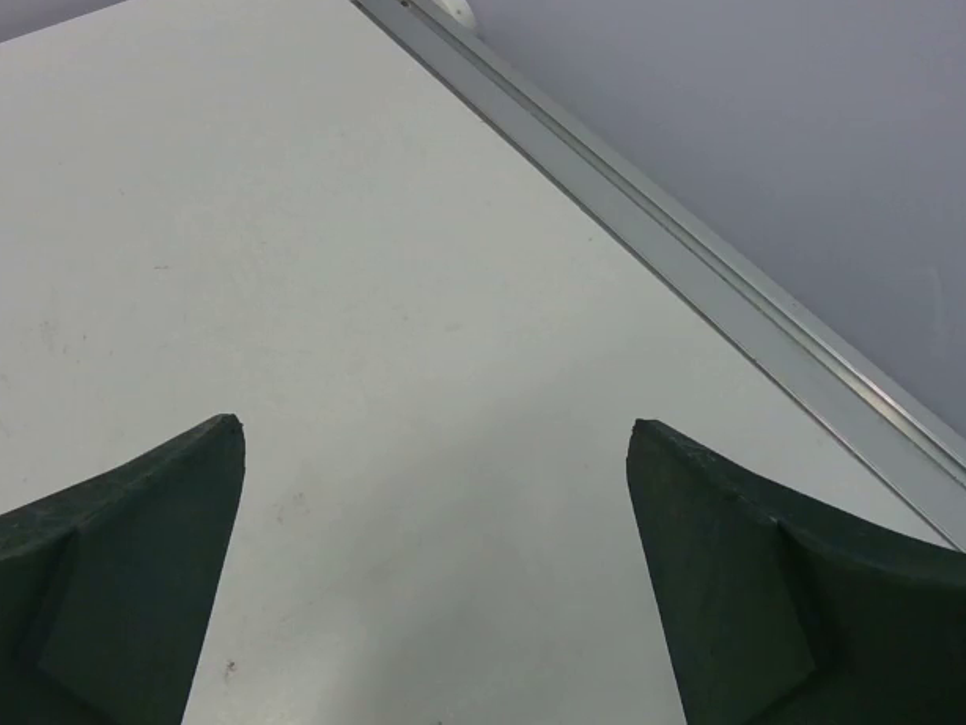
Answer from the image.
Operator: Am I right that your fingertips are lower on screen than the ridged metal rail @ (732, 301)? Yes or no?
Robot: Yes
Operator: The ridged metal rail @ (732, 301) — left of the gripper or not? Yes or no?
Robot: No
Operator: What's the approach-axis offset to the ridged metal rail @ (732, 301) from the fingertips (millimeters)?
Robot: 126
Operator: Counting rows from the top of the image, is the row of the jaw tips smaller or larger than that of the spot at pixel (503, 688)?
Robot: Smaller
